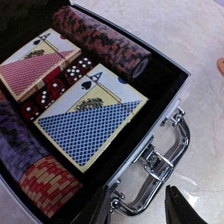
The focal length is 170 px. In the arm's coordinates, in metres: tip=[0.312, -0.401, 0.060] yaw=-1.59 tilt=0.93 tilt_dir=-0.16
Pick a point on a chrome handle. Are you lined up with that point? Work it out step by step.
Chrome handle: pixel (165, 170)
Where the gripper would land if it went straight down: (127, 192)
Offset right in the picture ≈ 0.035 m
Offset up in the picture ≈ 0.020 m
Picture right, in the arm's axes = (cos(yaw), sin(yaw)) = (cos(-1.59), sin(-1.59)) = (-0.019, -1.000)
Picture up, in the arm's axes = (-sin(yaw), cos(yaw)) = (1.000, -0.019)
Move = offset right * picture right + offset up * picture up = 0.035 * (-0.019, -1.000) + 0.020 * (1.000, -0.019) = (0.019, -0.035) m
New position = tip + move = (0.312, -0.401) + (0.019, -0.035) = (0.331, -0.436) m
Length of the move = sqrt(0.019^2 + (-0.035)^2) = 0.040 m
Lined up (within 0.02 m)? 0.040 >= 0.02, so no
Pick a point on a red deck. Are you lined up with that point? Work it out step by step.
Red deck: pixel (36, 68)
Where the gripper would land if it went straight down: (127, 192)
Offset right in the picture ≈ -0.102 m
Offset up in the picture ≈ 0.114 m
Picture right, in the arm's axes = (cos(yaw), sin(yaw)) = (cos(-1.59), sin(-1.59)) = (-0.019, -1.000)
Picture up, in the arm's axes = (-sin(yaw), cos(yaw)) = (1.000, -0.019)
Move = offset right * picture right + offset up * picture up = -0.102 * (-0.019, -1.000) + 0.114 * (1.000, -0.019) = (0.116, 0.100) m
New position = tip + move = (0.312, -0.401) + (0.116, 0.100) = (0.428, -0.301) m
Length of the move = sqrt(0.116^2 + 0.100^2) = 0.153 m
Lined up (within 0.02 m)? 0.153 >= 0.02, so no
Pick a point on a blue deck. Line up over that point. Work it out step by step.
Blue deck: pixel (90, 118)
Where the gripper would land if it went straight down: (127, 192)
Offset right in the picture ≈ -0.035 m
Offset up in the picture ≈ 0.061 m
Picture right, in the arm's axes = (cos(yaw), sin(yaw)) = (cos(-1.59), sin(-1.59)) = (-0.019, -1.000)
Picture up, in the arm's axes = (-sin(yaw), cos(yaw)) = (1.000, -0.019)
Move = offset right * picture right + offset up * picture up = -0.035 * (-0.019, -1.000) + 0.061 * (1.000, -0.019) = (0.062, 0.034) m
New position = tip + move = (0.312, -0.401) + (0.062, 0.034) = (0.374, -0.367) m
Length of the move = sqrt(0.062^2 + 0.034^2) = 0.071 m
Already lined up (within 0.02 m)? 0.071 >= 0.02, so no
